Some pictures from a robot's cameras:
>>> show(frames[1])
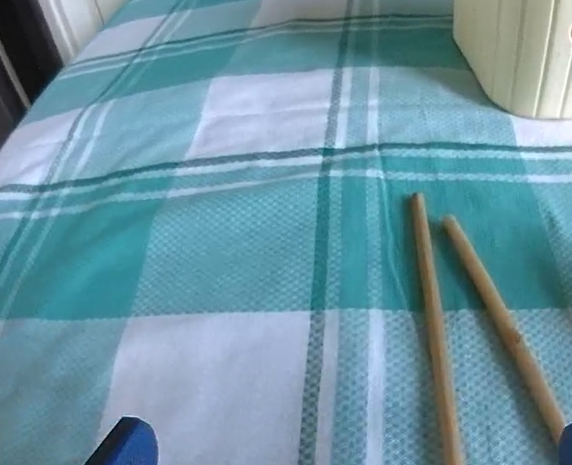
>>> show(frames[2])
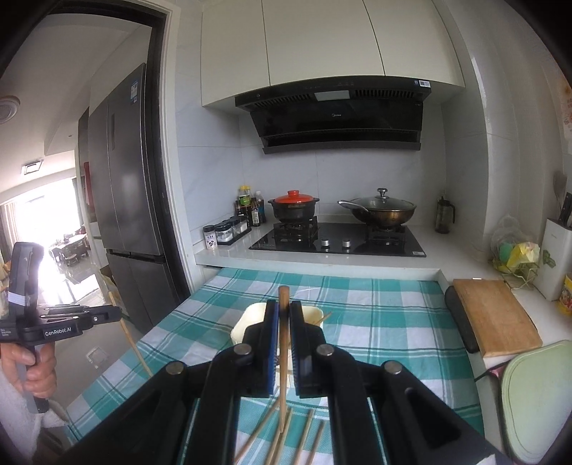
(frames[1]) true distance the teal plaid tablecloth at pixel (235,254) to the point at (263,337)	4 cm.
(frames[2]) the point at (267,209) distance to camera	140 cm.
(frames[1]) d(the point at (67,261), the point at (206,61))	19 cm.
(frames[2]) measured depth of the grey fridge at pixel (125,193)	96 cm.
